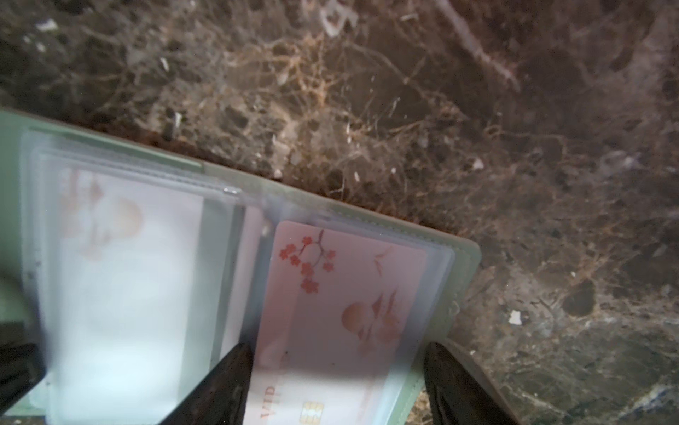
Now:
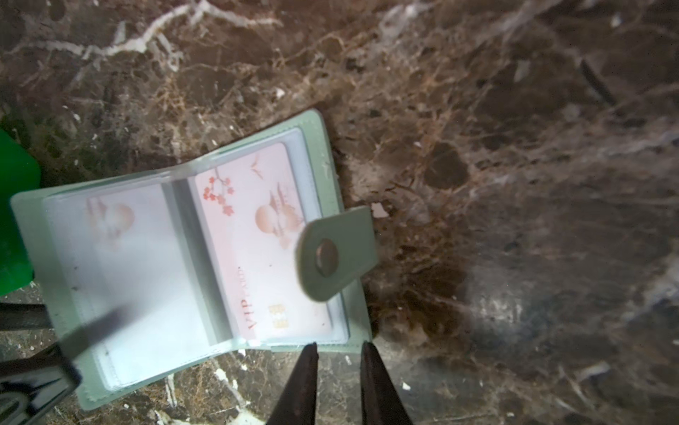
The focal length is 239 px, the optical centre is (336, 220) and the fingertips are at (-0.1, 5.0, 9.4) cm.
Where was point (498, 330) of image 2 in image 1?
[552, 418]
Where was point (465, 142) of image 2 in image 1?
[604, 285]
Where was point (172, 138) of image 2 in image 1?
[278, 134]
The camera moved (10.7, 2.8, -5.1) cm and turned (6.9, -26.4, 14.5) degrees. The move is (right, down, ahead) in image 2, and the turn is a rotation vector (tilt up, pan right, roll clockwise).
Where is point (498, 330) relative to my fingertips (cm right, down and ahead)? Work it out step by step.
Same point in image 1: (552, 418)
Lens distortion: small
With the camera's turn undone = (552, 418) rotated by (-6.9, 26.4, -14.5) degrees = (1263, 622)
Shift in x = 1263 - 498 = 765 px
Pixels from centre = 1263 - 336 = 927 px
Depth = (focal length × move right - pixels from centre × move ahead) / shift = (239 × 10.7 - 927 × (-5.1)) / 765 = (2557.3 - (-4727.7)) / 765 = 7285 / 765 = 9.5 cm
Right of the camera ≈ 6.5 cm
Down from the camera ≈ 4.1 cm
From the fingertips = (right, down, depth) - fingertips = (6.5, 4.1, 9.5) - (-0.1, 5.0, 9.4) = (6.6, -0.9, 0.1) cm
Between the fingers? no
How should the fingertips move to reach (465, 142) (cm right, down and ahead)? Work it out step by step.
Same point in image 1: (604, 285)
Lens distortion: small
With the camera's turn undone = (604, 285) rotated by (-6.9, 26.4, -14.5) degrees = (1300, 232)
Shift in x = 1300 - 465 = 835 px
Pixels from centre = 1300 - 336 = 964 px
Depth = (focal length × move right - pixels from centre × move ahead) / shift = (239 × 10.7 - 964 × (-5.1)) / 835 = (2557.3 - (-4916.4)) / 835 = 7473.7 / 835 = 9.0 cm
Right of the camera = (x - centre x) × depth / focal length = (465 - 336) × 9.0 / 239 = 4.9 cm
Down from the camera = (y - centre y) × depth / focal length = (142 - 220) × 9.0 / 239 = -2.9 cm
From the fingertips = (right, down, depth) - fingertips = (4.9, -2.9, 9.0) - (-0.1, 5.0, 9.4) = (5.0, -7.9, -0.4) cm
Between the fingers? no
